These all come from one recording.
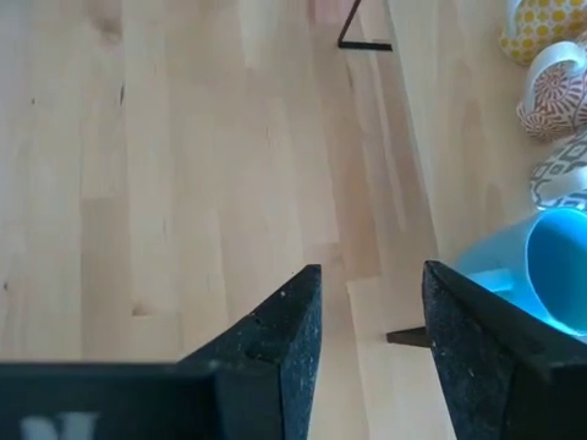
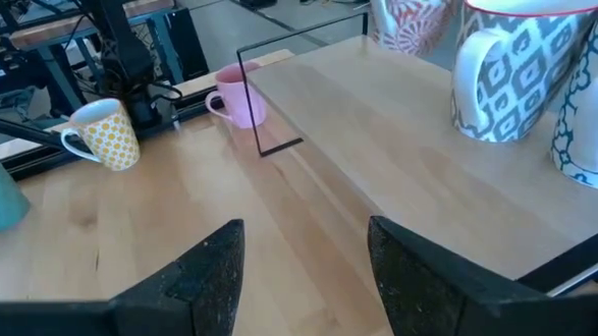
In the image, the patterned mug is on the right.
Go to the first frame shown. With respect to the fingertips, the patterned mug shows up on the right side of the frame.
